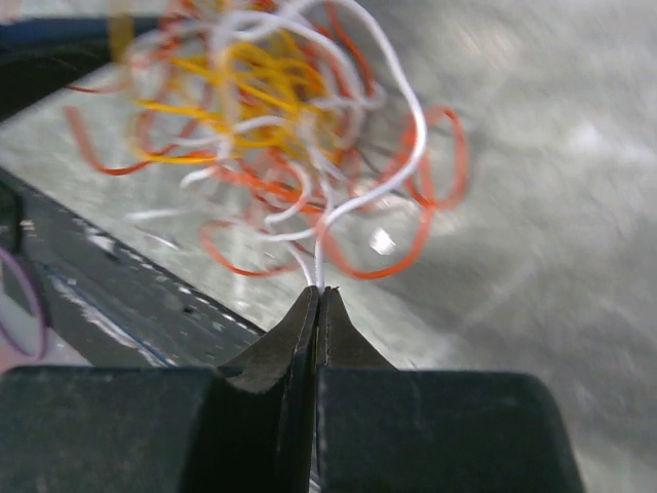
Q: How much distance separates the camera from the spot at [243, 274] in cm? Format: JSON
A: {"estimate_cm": 21.8}
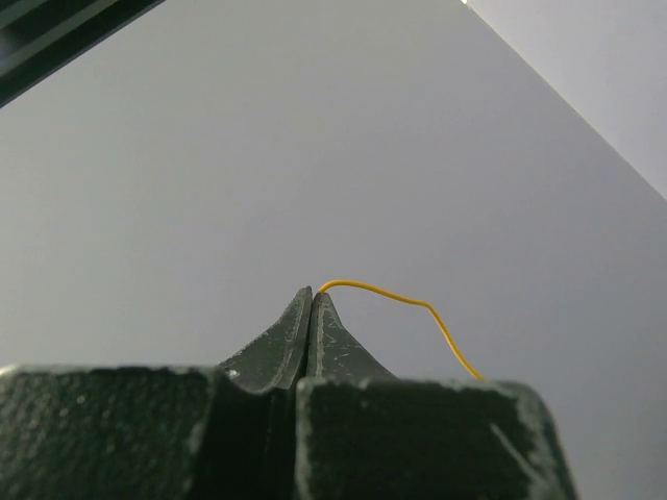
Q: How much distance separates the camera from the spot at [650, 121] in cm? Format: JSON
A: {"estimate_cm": 68.6}
